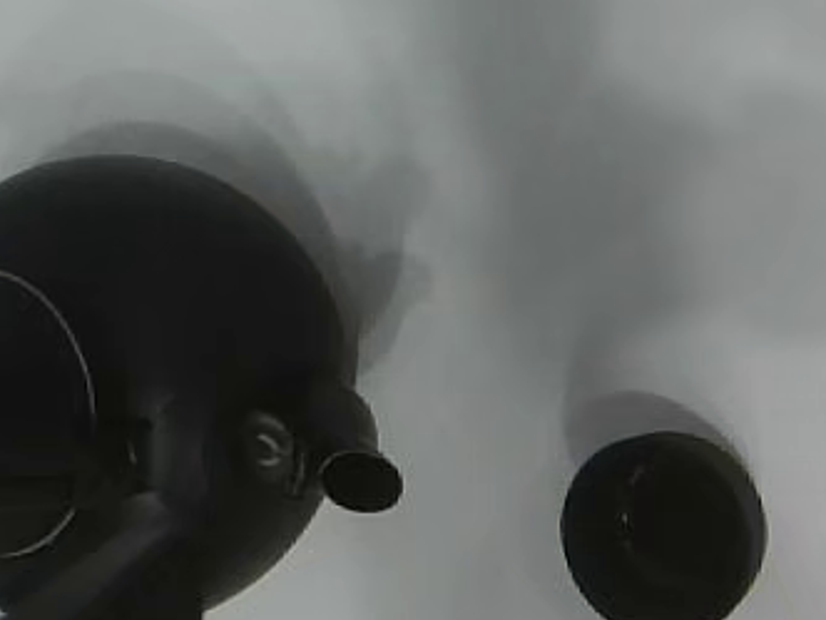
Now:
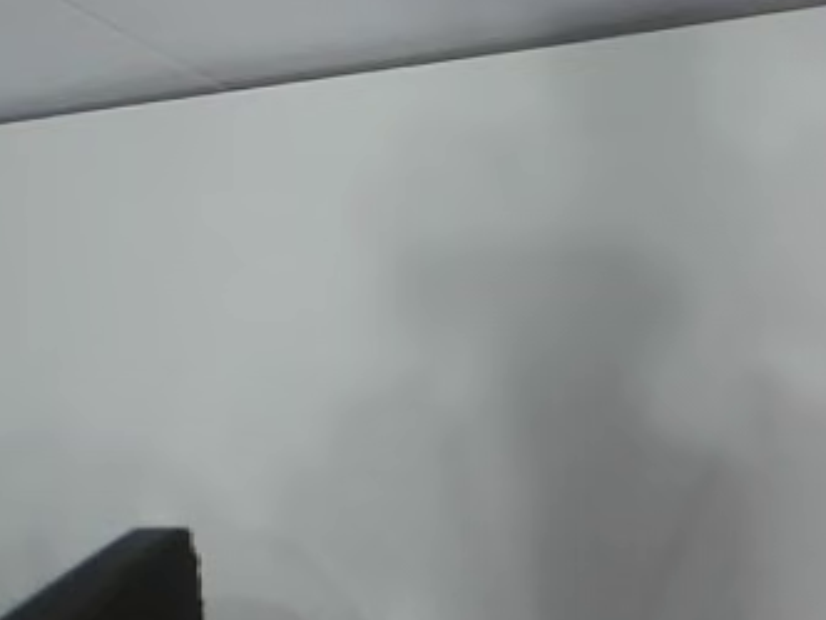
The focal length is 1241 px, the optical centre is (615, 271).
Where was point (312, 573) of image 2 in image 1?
[207, 40]
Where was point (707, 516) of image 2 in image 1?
out of view
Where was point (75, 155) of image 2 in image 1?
out of view
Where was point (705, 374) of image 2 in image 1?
out of view
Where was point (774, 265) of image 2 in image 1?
out of view
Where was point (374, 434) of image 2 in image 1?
out of view
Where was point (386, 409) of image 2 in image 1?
out of view
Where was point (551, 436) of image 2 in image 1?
out of view
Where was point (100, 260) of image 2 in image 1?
out of view
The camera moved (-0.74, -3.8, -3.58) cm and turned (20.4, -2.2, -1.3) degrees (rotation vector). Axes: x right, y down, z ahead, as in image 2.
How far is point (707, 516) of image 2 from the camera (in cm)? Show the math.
Match in image 1: out of view, so can't triangulate
Depth ~ 38.4 cm
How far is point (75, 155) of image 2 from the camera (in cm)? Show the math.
Match in image 1: out of view, so can't triangulate
Depth ~ 54.6 cm
